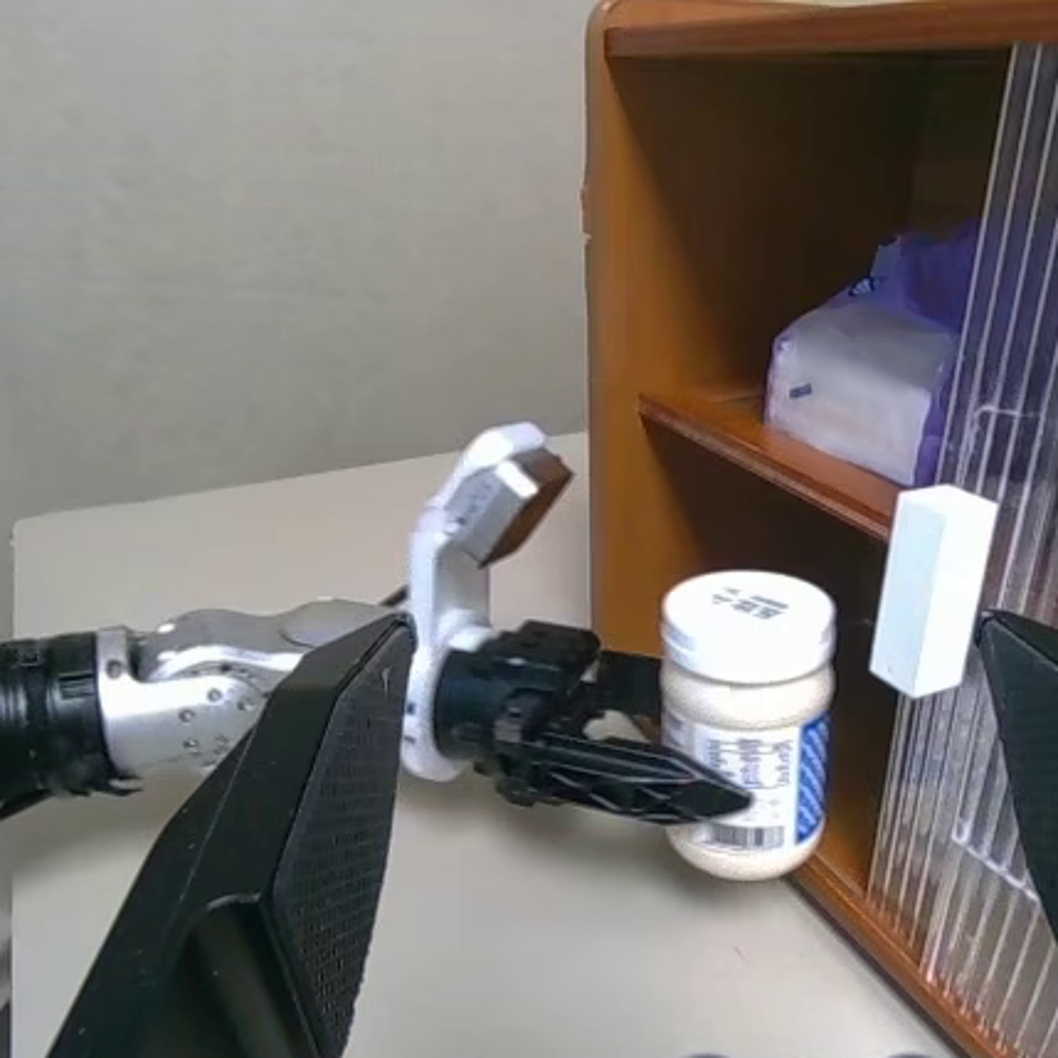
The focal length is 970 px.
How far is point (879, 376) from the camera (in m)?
0.317
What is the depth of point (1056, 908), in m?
0.088
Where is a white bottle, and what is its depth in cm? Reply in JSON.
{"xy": [748, 635], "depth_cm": 29.8}
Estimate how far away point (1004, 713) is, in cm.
10.3
